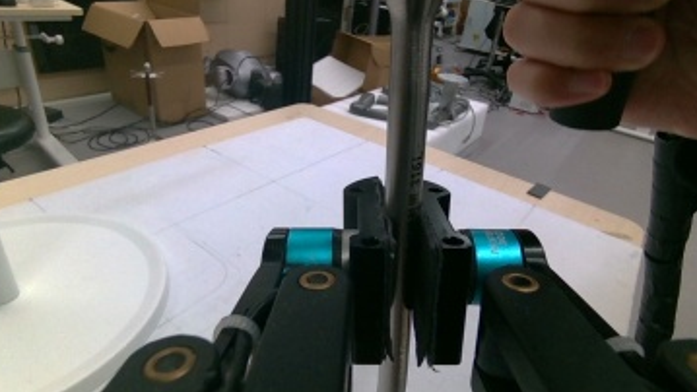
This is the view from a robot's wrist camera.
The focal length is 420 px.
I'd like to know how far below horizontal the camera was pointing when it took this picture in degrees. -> 29
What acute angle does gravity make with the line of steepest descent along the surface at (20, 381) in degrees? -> 90
